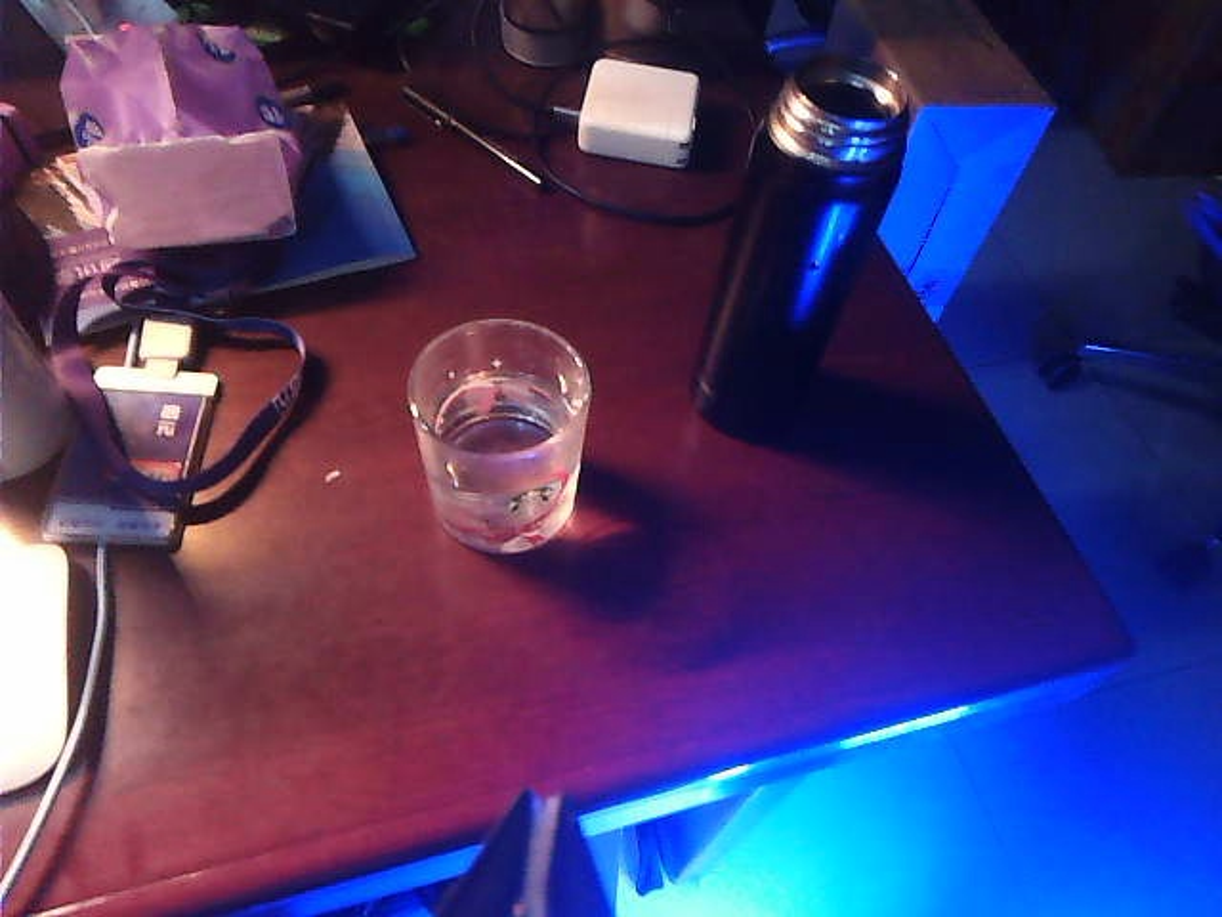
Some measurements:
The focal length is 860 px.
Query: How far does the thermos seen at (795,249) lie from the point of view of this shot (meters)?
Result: It's 0.378 m away.
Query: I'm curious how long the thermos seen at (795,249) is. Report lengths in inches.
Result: I'd say 7.9 in.
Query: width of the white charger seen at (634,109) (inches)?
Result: It measures about 3.0 in.
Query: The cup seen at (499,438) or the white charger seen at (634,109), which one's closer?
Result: It looks like the cup is nearer.
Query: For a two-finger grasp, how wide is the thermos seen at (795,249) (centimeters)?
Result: Somewhere near 6.0 cm.
